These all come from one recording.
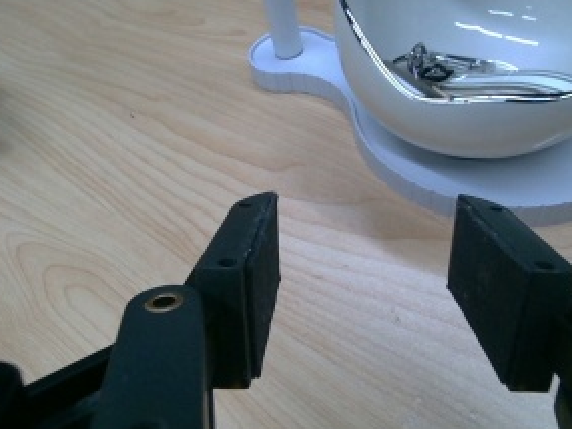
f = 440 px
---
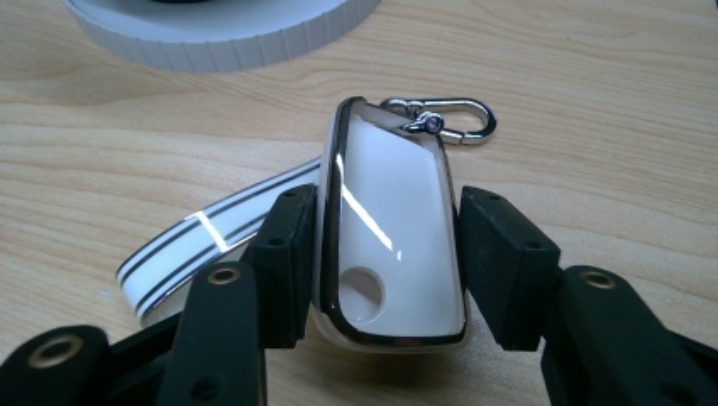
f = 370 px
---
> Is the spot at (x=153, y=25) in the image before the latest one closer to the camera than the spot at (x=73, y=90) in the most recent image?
no
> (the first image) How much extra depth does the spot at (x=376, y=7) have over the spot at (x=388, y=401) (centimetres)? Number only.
5.7
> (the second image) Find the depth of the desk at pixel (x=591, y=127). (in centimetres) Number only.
14.6
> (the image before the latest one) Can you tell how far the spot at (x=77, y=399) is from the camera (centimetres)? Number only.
6.9
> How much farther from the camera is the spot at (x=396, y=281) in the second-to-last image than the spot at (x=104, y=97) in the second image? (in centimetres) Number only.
4.3
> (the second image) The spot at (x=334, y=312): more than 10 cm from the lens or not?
no
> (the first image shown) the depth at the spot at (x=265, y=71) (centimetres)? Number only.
29.4
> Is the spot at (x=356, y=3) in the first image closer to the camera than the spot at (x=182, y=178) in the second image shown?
no
